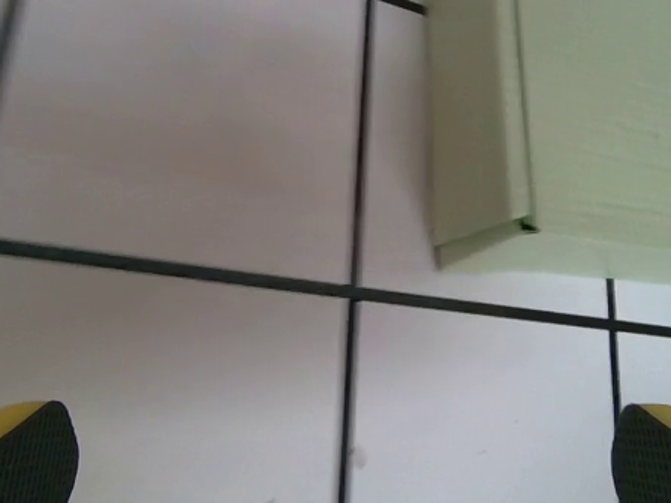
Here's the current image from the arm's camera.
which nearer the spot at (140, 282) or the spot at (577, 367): the spot at (140, 282)
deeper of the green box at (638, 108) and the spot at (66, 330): the green box at (638, 108)
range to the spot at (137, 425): 14.2 centimetres
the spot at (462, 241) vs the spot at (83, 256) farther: the spot at (462, 241)
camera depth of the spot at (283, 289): 16.2 centimetres
